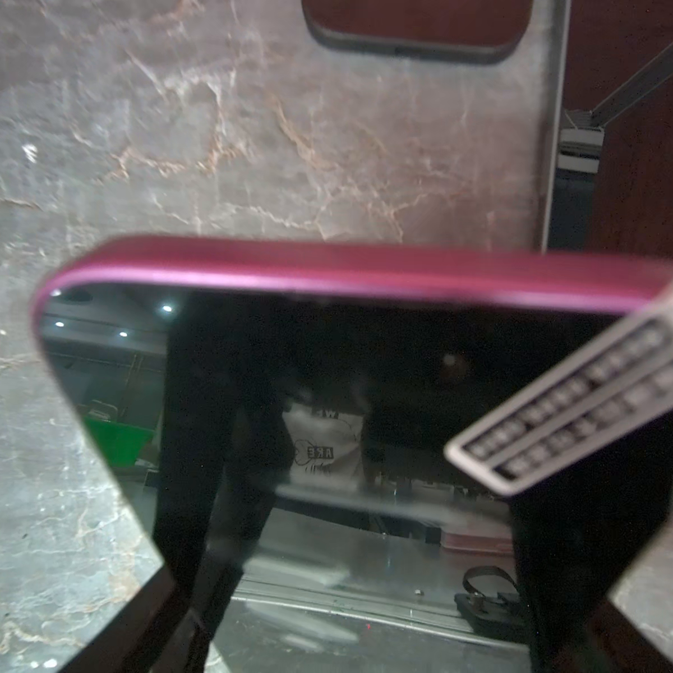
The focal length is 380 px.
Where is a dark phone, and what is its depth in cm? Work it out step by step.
Location: (470, 31)
Edges: (309, 31), (524, 31)
Span in pixels = 524 − 309 = 215 px
True span ≈ 6.6 cm
Depth = focal length × true span / span in pixels = 380 × 6.6 / 215 = 11.7 cm
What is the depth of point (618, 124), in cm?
11.3
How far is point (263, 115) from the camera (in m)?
0.13
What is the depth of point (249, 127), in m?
0.13
